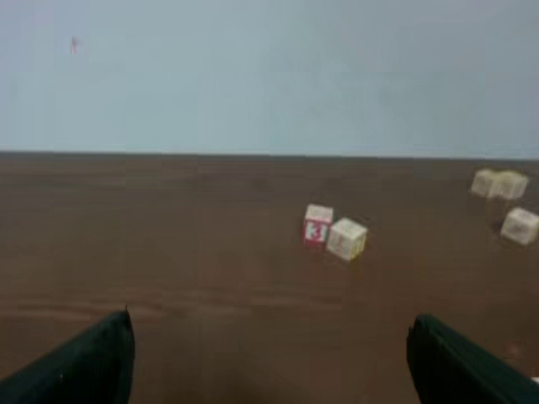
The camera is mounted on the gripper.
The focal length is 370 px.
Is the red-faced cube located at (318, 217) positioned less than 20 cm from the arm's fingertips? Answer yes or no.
no
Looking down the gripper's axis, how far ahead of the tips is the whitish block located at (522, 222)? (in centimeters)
31
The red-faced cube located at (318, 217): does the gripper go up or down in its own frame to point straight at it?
down
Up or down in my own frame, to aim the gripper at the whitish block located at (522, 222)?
down
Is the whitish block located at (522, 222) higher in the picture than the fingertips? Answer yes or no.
yes
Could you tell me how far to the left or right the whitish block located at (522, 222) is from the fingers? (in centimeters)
30 right
